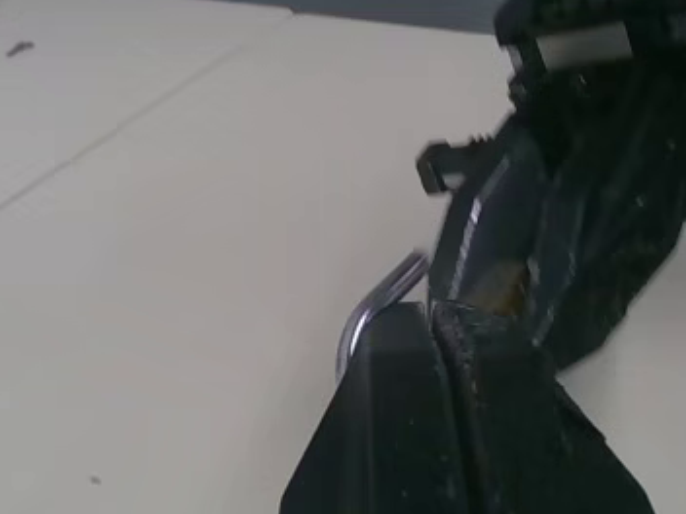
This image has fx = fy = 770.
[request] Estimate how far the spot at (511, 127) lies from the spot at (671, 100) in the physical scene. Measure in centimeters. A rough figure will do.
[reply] Approximately 3 centimeters.
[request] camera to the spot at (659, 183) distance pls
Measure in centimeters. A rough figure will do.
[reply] About 14 centimeters from the camera.
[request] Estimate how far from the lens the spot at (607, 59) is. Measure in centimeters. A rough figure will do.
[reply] About 15 centimeters.
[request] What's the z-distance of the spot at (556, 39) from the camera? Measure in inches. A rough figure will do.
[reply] Depth: 6 inches.
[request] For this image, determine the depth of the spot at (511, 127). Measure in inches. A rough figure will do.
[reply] Somewhere near 6 inches.
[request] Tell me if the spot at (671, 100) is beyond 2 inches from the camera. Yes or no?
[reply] yes
